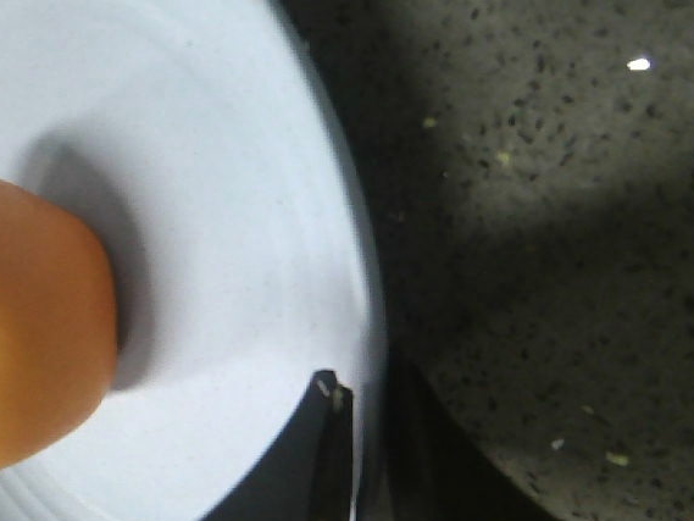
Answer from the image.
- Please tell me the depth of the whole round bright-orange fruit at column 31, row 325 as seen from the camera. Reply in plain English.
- I'd estimate 5.2 inches.
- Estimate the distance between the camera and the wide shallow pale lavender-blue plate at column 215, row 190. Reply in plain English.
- It's about 5.7 inches away.
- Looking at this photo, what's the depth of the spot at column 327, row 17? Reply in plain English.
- Around 5.1 inches.
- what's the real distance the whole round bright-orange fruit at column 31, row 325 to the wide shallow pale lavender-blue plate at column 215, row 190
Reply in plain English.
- Roughly 1.9 inches in a straight line.
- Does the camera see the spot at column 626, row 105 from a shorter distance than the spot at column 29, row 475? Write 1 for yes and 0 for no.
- 1
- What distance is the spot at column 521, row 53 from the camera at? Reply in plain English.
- 4.4 inches or so.
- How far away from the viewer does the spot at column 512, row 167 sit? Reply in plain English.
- Roughly 4.6 inches.
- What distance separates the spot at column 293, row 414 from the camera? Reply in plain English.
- 3.7 inches.
